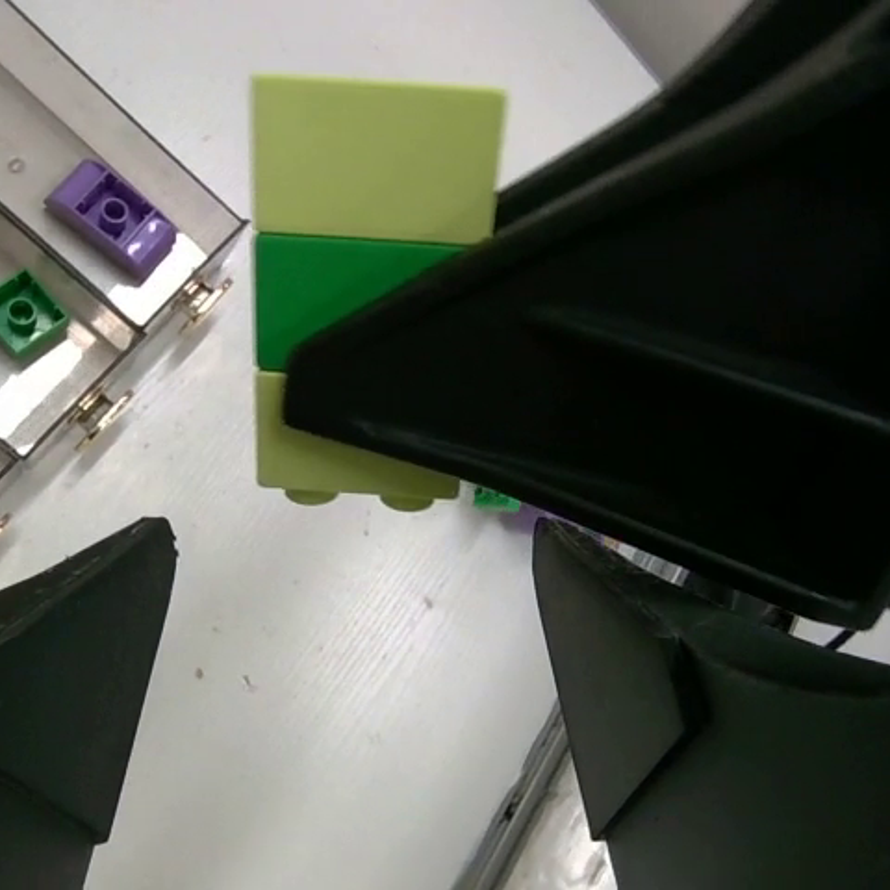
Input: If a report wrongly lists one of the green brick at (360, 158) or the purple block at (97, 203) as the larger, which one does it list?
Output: the green brick
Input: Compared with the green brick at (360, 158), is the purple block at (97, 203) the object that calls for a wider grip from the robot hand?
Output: yes
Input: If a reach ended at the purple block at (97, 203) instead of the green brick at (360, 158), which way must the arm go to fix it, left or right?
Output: right
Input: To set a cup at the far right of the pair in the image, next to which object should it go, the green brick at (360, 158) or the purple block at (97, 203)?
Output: the green brick
